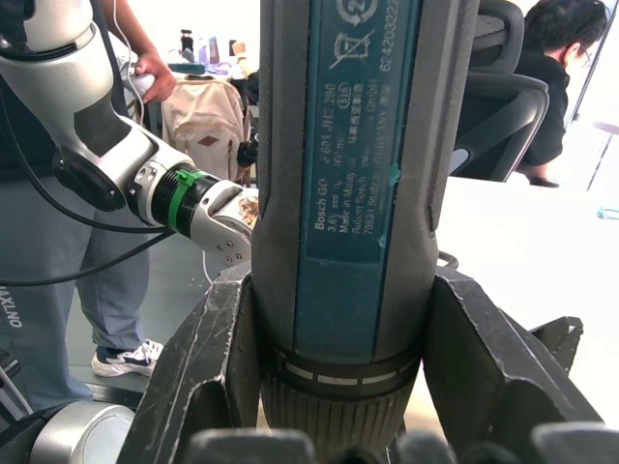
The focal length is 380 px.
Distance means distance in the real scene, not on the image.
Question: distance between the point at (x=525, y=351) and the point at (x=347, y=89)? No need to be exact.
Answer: about 5 centimeters

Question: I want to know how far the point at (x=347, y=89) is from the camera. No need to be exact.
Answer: about 6 centimeters

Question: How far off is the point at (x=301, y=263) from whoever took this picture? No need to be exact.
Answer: about 7 centimeters

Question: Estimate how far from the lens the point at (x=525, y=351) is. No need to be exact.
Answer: about 6 centimeters

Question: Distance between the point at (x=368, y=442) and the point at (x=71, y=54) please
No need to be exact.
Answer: about 29 centimeters

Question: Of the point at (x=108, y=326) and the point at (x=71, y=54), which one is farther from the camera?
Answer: the point at (x=108, y=326)

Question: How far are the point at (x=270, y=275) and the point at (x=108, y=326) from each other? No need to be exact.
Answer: about 108 centimeters

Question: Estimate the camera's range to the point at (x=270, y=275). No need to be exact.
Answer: about 7 centimeters

